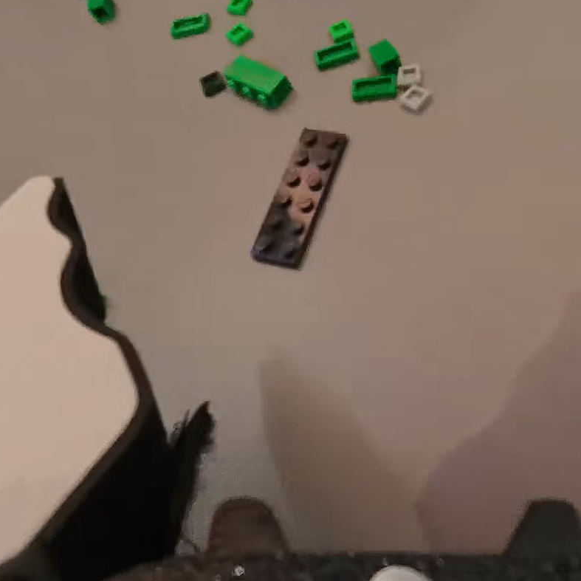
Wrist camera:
(1) Along the viewing direction, how far away is the point at (379, 528)?
Solution: Roughly 5.9 inches
(2) What's the distance from my viewpoint to the point at (565, 91)?
Solution: Roughly 6.8 inches
(3) What's the distance to the point at (72, 406) from the camera position?
Solution: Roughly 3.1 inches
(4) The point at (491, 481) is how far from the point at (325, 492)?
Solution: Roughly 1.6 inches
(5) What's the difference between how far the point at (577, 252) is and how far the point at (30, 356) is from the camera?
Solution: Roughly 2.7 inches
(6) Can you estimate how far the point at (72, 406) is from the point at (30, 356)?
Solution: Roughly 0.5 inches
(7) Estimate how far from the lens the point at (491, 481) is.
Solution: Roughly 5.7 inches
(8) Determine the distance from the point at (565, 91) to the point at (379, 528).
Solution: Roughly 5.4 inches
